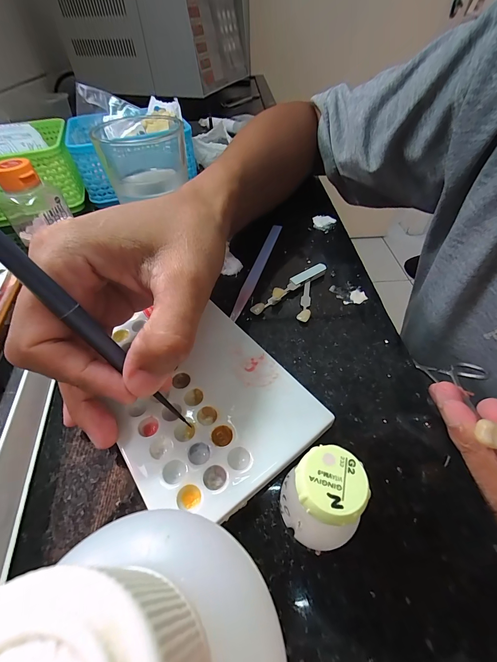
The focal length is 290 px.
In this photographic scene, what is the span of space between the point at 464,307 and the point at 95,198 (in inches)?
15.31

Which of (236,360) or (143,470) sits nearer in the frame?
(143,470)

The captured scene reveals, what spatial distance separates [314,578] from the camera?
116 millimetres

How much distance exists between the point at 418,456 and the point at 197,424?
0.367 ft

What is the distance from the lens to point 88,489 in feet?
0.459

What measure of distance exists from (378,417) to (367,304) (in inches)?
3.62

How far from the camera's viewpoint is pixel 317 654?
0.102 m

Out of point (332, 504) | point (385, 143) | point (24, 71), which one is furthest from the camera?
point (24, 71)

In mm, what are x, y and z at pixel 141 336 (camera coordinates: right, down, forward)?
(-42, 2, 114)

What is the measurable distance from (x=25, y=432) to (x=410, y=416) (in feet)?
0.658

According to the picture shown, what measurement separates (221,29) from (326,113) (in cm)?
73.4

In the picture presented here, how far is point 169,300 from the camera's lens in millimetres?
118

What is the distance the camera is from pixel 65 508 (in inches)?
5.30

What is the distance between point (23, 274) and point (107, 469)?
10.0cm

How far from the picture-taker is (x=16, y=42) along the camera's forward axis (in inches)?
27.65

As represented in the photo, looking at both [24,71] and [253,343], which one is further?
[24,71]

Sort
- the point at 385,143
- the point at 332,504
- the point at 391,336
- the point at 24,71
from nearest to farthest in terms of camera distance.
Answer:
the point at 332,504 → the point at 391,336 → the point at 385,143 → the point at 24,71

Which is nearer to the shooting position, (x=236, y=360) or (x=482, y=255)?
(x=236, y=360)

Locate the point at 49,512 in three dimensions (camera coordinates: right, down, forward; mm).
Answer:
(-92, 84, 134)

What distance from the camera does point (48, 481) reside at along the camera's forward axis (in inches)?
5.63

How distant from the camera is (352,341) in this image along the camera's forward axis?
19.5 cm

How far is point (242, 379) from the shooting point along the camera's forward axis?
16.5cm

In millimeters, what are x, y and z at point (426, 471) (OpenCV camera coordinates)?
(86, 68, 140)
